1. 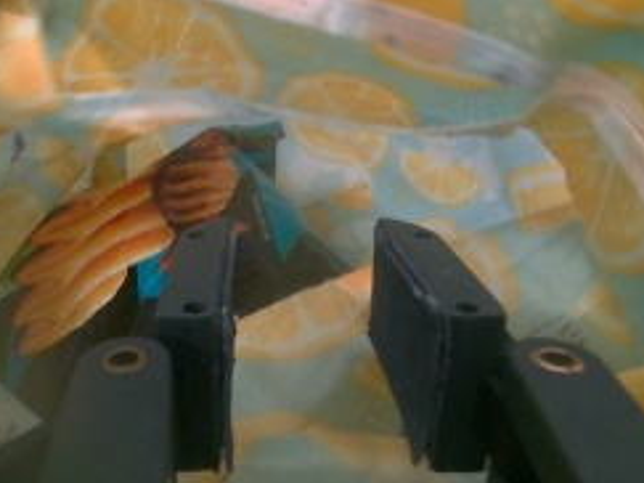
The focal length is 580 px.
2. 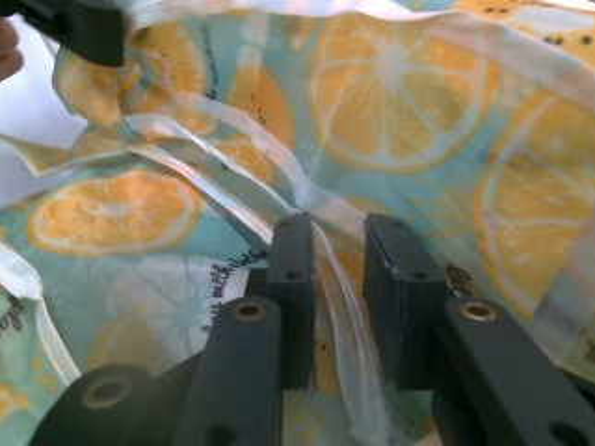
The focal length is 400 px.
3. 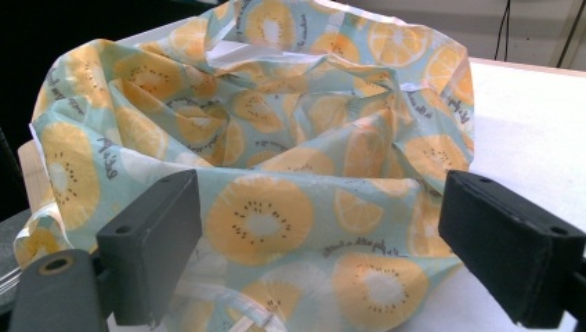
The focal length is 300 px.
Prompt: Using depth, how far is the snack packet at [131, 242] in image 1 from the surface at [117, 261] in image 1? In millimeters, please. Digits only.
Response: 7

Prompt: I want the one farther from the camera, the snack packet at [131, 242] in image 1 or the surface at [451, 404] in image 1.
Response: snack packet at [131, 242] in image 1

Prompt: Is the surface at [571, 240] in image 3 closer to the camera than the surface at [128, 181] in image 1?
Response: Yes

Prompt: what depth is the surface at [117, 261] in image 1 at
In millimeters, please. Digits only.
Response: 170

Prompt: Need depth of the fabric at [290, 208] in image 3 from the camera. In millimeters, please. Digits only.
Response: 150

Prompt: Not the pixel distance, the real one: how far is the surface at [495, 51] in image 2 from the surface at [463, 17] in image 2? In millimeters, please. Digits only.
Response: 12

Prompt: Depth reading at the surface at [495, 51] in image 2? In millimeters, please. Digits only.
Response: 94

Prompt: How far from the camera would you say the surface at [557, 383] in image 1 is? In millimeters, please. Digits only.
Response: 68

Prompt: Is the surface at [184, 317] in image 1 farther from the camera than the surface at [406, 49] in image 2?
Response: No

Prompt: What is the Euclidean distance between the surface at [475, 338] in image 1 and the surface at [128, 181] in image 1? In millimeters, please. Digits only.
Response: 146

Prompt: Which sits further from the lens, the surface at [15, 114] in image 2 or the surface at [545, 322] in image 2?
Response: surface at [15, 114] in image 2

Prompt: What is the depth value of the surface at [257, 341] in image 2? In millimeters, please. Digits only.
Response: 61

